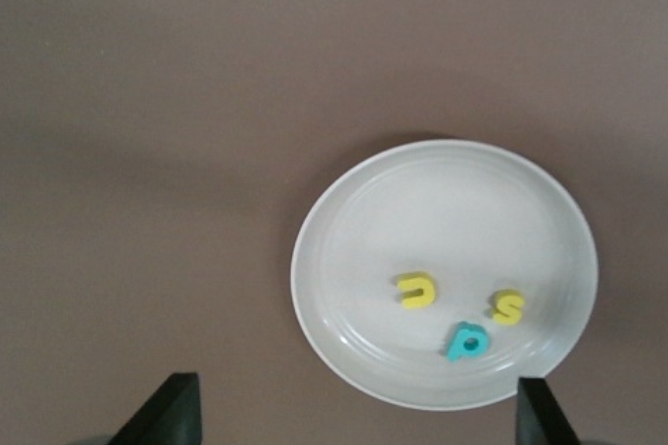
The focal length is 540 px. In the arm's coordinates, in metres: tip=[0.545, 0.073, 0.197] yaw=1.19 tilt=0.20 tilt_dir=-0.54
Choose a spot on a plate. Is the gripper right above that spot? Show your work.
Plate: pixel (366, 219)
Going straight down, the gripper lands at: (388, 191)
Error right in the image ~ -0.015 m
Error up in the image ~ -0.020 m
Image right, in the arm's axes = (cos(yaw), sin(yaw)) = (cos(1.19), sin(1.19)) = (0.372, 0.928)
Image up, in the arm's axes = (-sin(yaw), cos(yaw)) = (-0.928, 0.372)
Move = error right * image right + error up * image up = -0.015 * (0.372, 0.928) + (-0.020) * (-0.928, 0.372) = (0.013, -0.021) m
Target = tip + move = (0.545, 0.073) + (0.013, -0.021) = (0.558, 0.052) m
Distance to move = sqrt(0.013**2 + (-0.021)**2) = 0.025 m
Lined up (within 0.02 m)? 0.025 >= 0.02, so no
